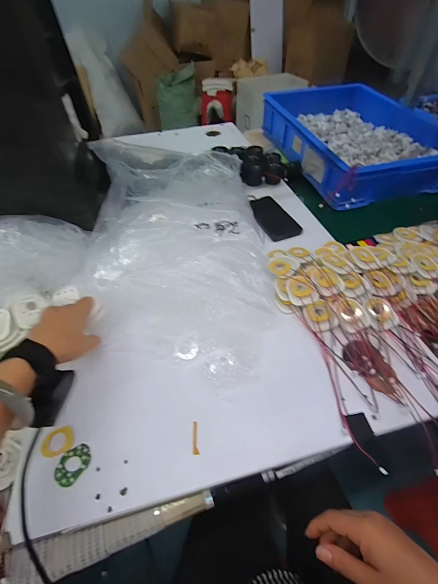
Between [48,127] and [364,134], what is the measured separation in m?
1.02

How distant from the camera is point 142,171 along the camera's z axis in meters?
0.65

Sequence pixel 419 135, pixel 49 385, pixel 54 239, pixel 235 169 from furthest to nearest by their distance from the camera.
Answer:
pixel 419 135 → pixel 235 169 → pixel 54 239 → pixel 49 385

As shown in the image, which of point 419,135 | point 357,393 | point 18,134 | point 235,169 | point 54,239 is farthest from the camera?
point 419,135

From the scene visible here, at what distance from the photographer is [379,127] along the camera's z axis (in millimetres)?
976

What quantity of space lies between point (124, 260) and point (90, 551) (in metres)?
0.40

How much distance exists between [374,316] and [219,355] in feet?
0.87

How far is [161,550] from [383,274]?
1.976 feet

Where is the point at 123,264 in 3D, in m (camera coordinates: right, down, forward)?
(-0.172, -0.050, 0.494)

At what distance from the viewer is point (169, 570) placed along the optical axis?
441mm

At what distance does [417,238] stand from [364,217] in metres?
0.17

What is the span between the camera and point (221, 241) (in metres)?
0.51

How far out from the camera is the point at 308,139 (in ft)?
2.62

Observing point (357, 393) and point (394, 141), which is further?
point (394, 141)

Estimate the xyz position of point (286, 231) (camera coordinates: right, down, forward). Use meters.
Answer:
(0.156, -0.140, 0.630)

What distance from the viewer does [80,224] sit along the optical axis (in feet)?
1.83

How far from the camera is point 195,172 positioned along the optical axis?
0.70 meters

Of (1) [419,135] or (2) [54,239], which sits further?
(1) [419,135]

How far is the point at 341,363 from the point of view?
0.41m

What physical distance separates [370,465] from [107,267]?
3.051 feet

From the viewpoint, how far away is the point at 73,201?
525 millimetres

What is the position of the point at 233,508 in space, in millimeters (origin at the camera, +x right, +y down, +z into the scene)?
(29, 414, 525)

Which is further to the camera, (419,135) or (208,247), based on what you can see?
(419,135)
